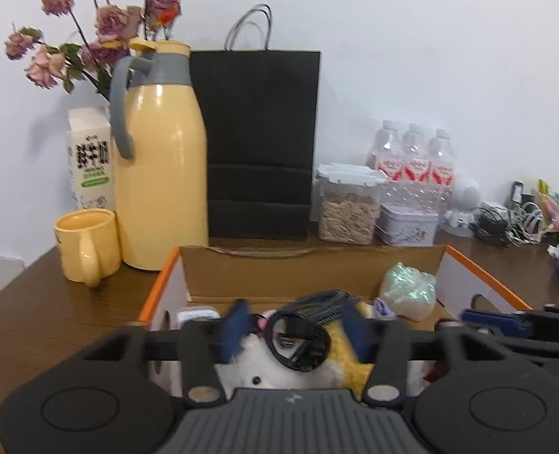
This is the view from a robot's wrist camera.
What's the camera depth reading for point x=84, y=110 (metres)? Approx. 0.420 m
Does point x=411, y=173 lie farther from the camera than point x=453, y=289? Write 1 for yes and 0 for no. 1
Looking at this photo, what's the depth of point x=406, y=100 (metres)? Approx. 0.570 m
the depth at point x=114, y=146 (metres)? Approx. 0.361 m
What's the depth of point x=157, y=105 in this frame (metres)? Approx. 0.344 m
